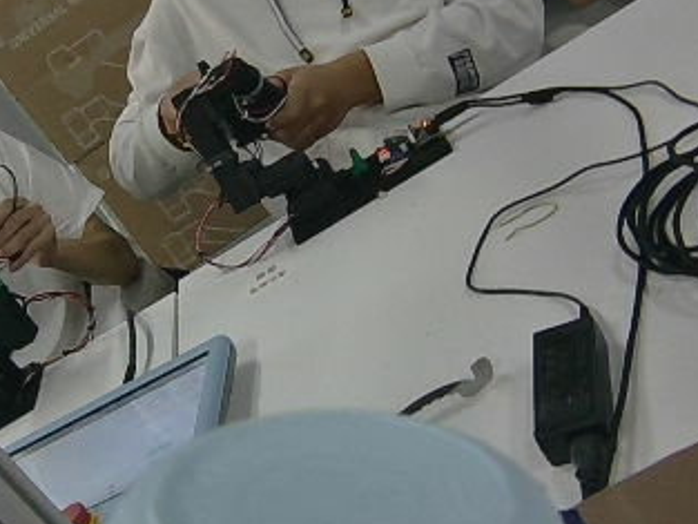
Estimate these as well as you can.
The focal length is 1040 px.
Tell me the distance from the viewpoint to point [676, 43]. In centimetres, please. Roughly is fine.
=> In camera coordinates, point [676, 43] has a depth of 104 centimetres.
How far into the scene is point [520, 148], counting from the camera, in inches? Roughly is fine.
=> The distance between the lens and point [520, 148] is 41 inches.
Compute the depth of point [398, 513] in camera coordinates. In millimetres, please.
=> From the viewpoint of this photo, point [398, 513] is 124 millimetres away.
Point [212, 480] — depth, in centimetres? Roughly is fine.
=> From the lens, point [212, 480] is about 13 centimetres away.
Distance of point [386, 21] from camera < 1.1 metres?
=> nope
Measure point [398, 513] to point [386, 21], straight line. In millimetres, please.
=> The Euclidean distance from point [398, 513] to point [386, 21] measures 1314 millimetres.
